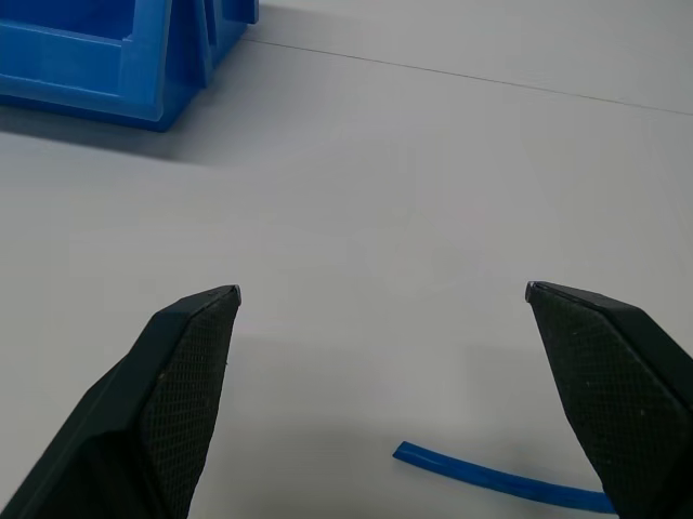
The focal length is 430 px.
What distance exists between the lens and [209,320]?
8.2 cm

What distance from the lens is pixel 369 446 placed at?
12.8cm

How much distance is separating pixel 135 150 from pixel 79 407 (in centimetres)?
17.3

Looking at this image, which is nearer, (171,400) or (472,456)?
(171,400)

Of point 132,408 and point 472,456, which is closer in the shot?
point 132,408

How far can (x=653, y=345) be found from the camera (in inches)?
2.63

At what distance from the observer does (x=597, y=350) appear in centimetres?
7.5

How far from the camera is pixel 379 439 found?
0.130 metres

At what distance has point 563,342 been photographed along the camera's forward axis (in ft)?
0.287

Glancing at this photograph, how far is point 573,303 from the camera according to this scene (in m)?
0.084

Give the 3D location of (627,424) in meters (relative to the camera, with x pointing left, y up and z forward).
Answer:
(-0.046, -0.027, 0.068)

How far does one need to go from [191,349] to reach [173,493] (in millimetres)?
22

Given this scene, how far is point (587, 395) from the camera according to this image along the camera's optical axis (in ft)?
0.258

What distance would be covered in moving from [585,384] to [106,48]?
0.197m

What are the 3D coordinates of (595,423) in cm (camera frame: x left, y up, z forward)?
(-4.6, -3.0, 7.6)

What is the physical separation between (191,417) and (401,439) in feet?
0.263

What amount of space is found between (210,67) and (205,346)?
0.599 ft

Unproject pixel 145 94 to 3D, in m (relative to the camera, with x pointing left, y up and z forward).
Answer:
(0.080, 0.068, 0.174)

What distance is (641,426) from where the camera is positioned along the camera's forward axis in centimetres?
6.4
